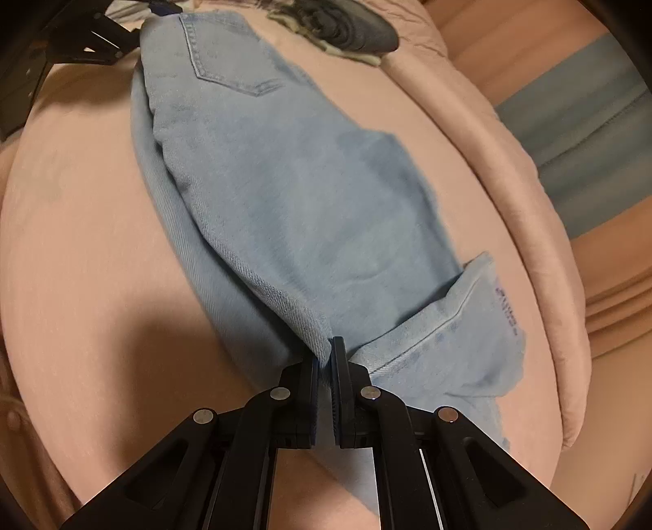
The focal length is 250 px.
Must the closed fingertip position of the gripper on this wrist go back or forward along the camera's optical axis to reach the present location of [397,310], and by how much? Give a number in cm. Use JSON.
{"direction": "forward", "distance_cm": 4.2}

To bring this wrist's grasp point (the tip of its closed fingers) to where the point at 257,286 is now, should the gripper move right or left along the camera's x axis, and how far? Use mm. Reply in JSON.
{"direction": "left", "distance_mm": 36}

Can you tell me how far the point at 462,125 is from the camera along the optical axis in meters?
0.350

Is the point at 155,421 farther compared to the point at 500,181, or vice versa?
the point at 500,181

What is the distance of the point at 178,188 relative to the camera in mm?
130

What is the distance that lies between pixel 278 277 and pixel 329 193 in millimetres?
76

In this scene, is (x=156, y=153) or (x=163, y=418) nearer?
(x=163, y=418)

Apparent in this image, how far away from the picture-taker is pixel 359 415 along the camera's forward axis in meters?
0.074

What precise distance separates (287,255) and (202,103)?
0.475 ft

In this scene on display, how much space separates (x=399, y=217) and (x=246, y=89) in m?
0.177

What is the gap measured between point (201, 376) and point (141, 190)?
4.76 inches

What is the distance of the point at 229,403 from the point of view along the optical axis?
4.32 inches

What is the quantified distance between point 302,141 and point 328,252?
0.094 meters

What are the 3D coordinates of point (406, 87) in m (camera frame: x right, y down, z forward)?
(0.155, -0.374, 0.377)

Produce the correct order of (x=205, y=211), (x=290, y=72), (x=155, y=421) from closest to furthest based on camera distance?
1. (x=155, y=421)
2. (x=205, y=211)
3. (x=290, y=72)

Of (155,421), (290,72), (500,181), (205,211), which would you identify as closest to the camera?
(155,421)

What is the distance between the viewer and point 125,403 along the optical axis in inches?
3.33

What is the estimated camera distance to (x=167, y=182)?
13.1cm

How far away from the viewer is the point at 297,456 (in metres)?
0.114

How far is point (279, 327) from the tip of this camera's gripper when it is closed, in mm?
29

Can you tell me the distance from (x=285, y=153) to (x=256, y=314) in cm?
11.5

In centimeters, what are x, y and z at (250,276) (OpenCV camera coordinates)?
(-3.9, -0.1, 12.6)

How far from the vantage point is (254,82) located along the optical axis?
17.5 cm

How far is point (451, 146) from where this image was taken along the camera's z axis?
0.365 m

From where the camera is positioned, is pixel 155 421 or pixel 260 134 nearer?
pixel 155 421

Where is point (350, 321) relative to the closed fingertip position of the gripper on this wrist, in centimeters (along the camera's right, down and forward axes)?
(1.3, -1.0, 2.2)

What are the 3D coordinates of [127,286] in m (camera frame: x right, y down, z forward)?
(-0.107, 0.005, 0.105)
